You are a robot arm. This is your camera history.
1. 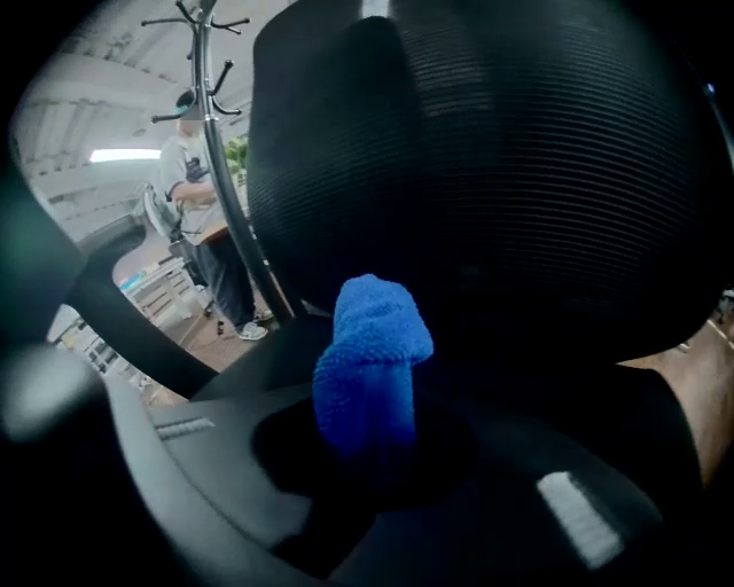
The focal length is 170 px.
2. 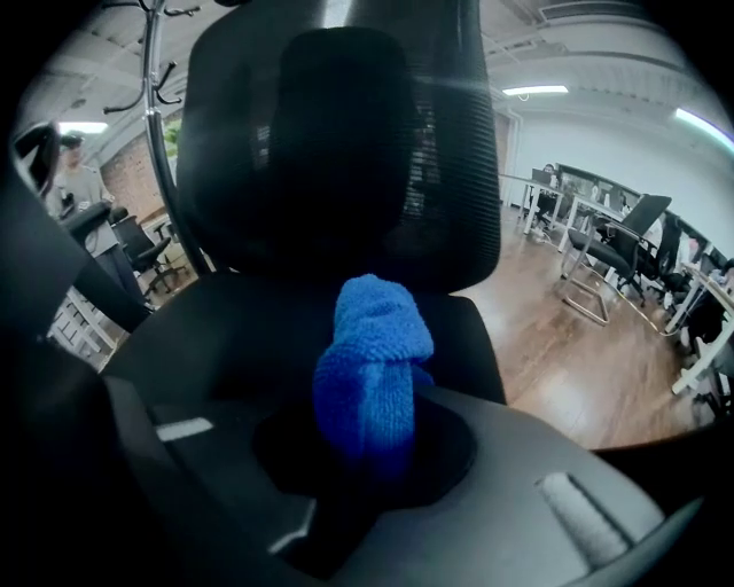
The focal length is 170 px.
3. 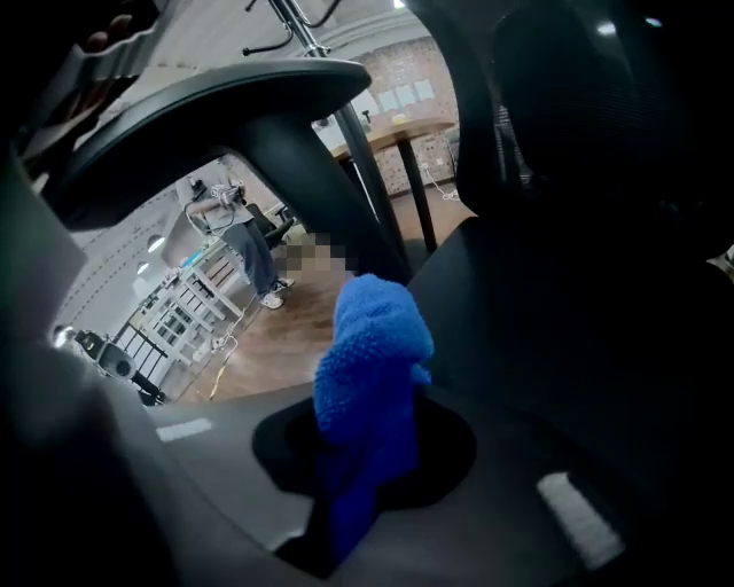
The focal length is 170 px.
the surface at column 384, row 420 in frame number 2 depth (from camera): 6.0 centimeters
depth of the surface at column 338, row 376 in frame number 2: 6.5 centimeters
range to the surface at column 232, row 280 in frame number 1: 90.9 centimeters
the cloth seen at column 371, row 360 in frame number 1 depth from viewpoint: 6.3 centimeters
